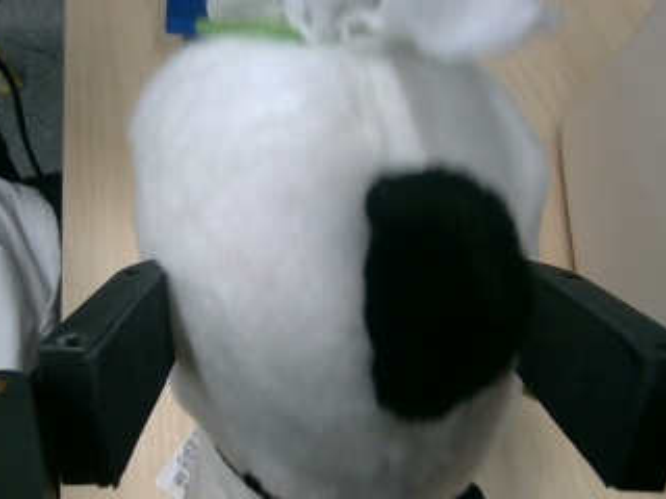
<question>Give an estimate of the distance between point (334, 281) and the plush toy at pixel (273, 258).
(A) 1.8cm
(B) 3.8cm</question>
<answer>A</answer>
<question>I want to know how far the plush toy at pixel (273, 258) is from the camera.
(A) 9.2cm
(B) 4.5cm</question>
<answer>A</answer>
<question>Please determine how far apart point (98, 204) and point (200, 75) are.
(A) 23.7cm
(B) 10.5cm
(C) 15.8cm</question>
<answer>A</answer>
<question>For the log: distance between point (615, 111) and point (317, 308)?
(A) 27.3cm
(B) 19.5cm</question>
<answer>A</answer>
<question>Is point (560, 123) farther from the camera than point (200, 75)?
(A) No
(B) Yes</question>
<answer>B</answer>
